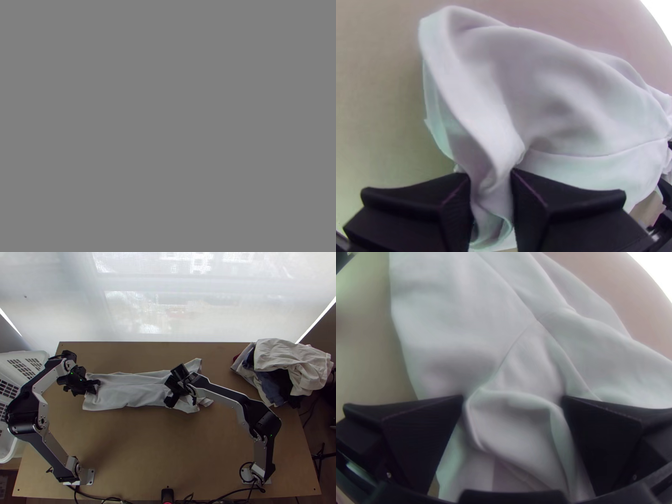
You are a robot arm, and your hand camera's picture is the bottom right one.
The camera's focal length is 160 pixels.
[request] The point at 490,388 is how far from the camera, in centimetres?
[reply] 9.7 centimetres
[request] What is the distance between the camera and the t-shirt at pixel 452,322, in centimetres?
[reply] 10.0 centimetres
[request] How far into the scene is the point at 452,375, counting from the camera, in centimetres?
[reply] 9.8 centimetres
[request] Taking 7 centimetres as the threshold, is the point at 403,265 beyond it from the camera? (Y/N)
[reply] Y
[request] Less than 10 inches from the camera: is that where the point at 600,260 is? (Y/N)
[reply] Y
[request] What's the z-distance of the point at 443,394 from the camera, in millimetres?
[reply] 98 millimetres
